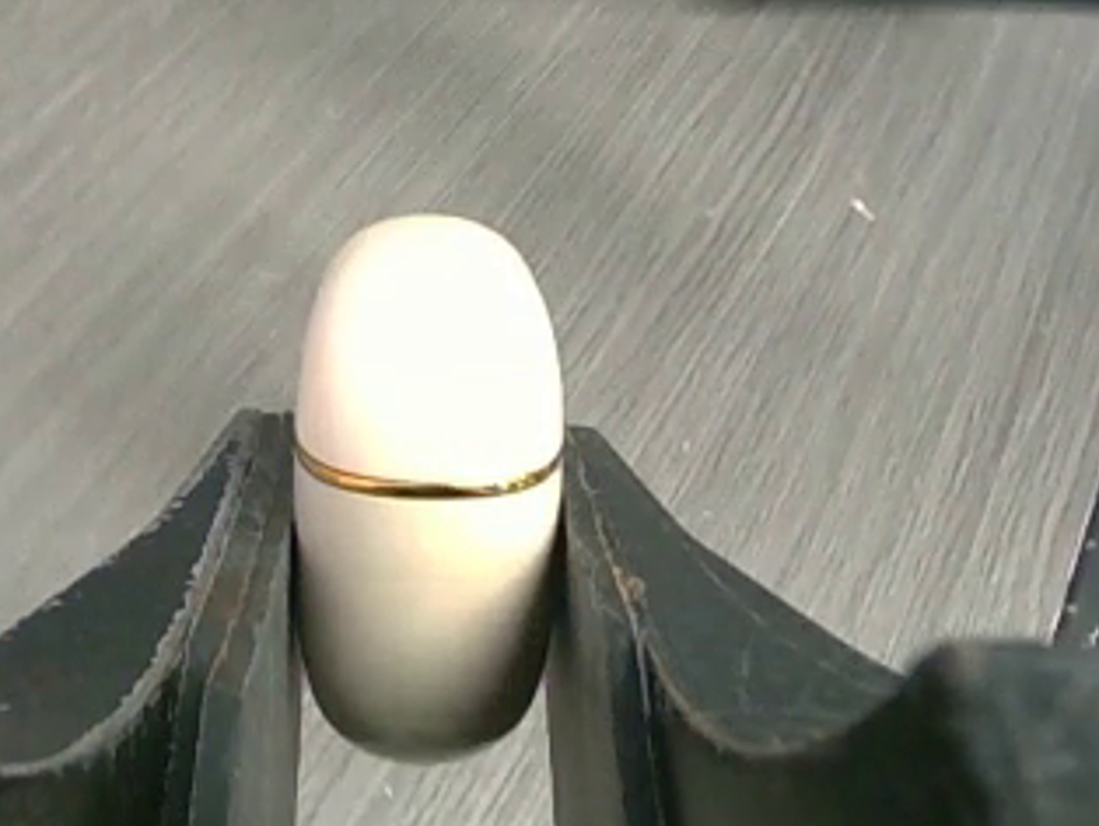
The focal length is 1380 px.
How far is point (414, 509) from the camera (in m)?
0.11
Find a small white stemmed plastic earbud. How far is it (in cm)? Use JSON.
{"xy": [432, 432], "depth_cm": 11.0}
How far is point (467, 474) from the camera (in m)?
0.11
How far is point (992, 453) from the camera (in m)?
0.38
